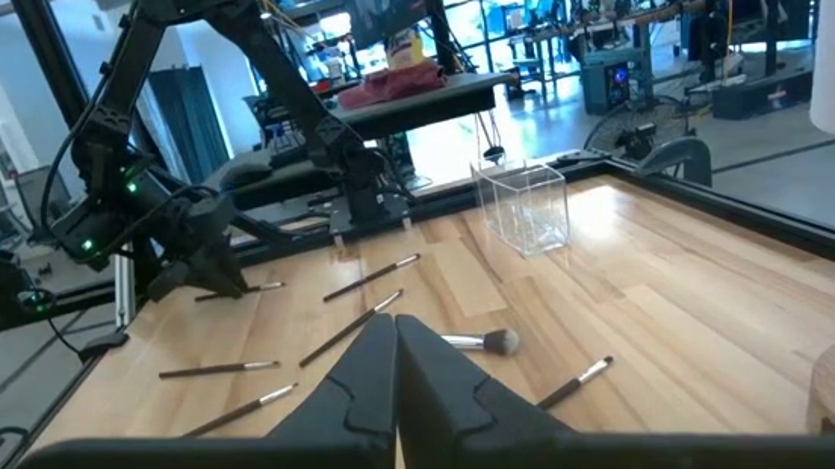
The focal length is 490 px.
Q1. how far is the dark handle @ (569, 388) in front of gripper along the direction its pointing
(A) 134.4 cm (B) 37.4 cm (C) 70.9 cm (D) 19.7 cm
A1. (D) 19.7 cm

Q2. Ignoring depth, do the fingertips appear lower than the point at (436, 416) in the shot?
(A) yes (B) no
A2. (B) no

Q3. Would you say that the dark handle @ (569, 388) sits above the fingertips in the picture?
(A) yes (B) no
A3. (B) no

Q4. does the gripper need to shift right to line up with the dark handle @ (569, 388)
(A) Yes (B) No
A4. (A) Yes

